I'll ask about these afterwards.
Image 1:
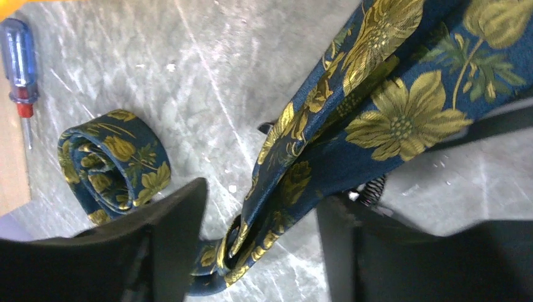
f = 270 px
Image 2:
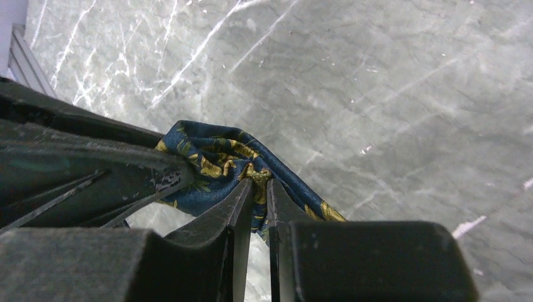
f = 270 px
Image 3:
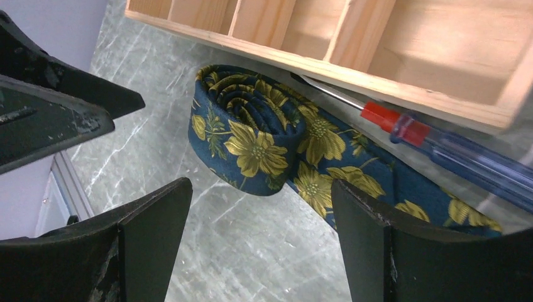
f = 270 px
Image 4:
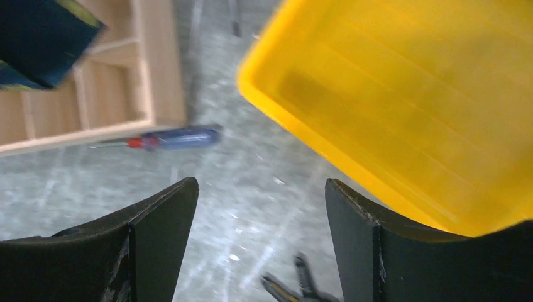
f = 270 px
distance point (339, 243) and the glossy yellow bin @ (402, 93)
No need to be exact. 0.17 m
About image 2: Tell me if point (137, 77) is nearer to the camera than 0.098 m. no
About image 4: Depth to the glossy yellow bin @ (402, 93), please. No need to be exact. 0.23 m
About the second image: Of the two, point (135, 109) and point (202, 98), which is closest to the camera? point (202, 98)
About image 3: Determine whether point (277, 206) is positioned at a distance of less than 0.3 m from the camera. yes
